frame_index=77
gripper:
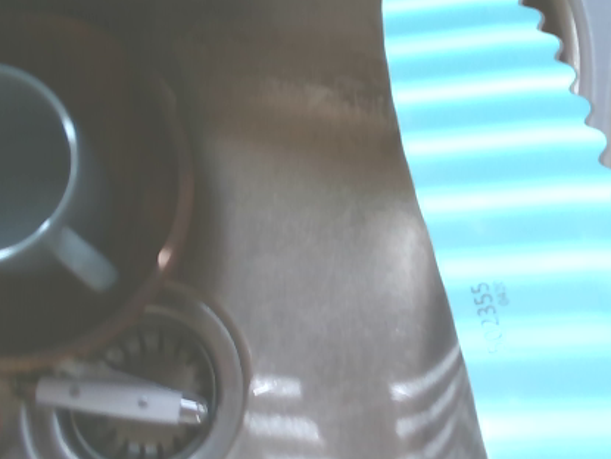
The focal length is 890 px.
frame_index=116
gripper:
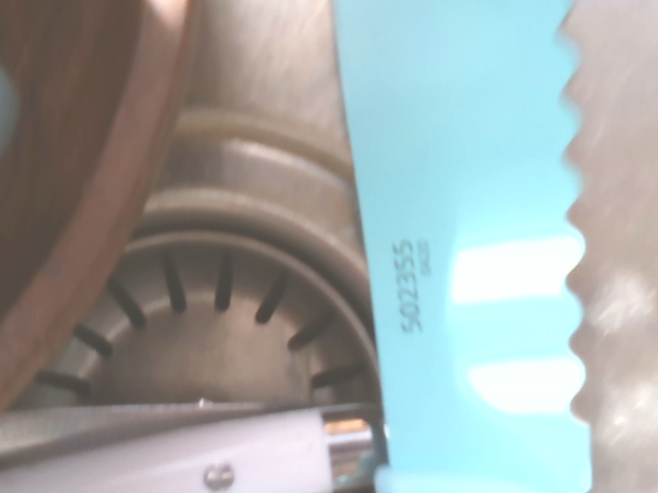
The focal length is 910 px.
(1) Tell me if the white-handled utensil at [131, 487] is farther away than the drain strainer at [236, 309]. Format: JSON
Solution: {"value": false}
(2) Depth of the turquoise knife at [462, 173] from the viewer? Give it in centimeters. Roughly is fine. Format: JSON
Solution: {"value_cm": 18}
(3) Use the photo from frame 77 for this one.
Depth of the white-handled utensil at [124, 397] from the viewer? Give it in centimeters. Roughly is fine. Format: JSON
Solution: {"value_cm": 48}
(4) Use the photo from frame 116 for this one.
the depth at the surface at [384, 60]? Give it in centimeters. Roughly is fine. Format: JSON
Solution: {"value_cm": 18}
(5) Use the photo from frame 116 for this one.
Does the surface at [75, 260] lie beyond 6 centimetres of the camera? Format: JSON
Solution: {"value": true}
